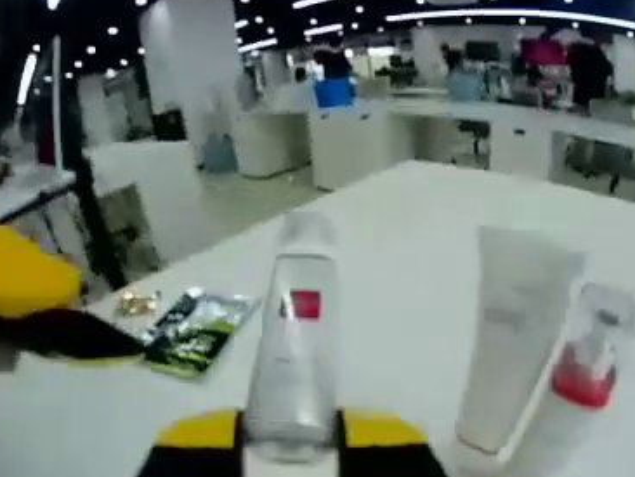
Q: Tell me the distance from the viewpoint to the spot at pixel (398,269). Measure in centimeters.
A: 51.8 cm
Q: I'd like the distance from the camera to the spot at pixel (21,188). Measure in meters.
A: 0.512 m
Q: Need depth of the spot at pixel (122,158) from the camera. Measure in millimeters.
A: 1829 mm
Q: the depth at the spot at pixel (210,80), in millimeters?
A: 4270 mm
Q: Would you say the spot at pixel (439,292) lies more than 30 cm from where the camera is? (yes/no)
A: Yes
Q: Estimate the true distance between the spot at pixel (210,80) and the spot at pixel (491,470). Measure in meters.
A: 4.867 m
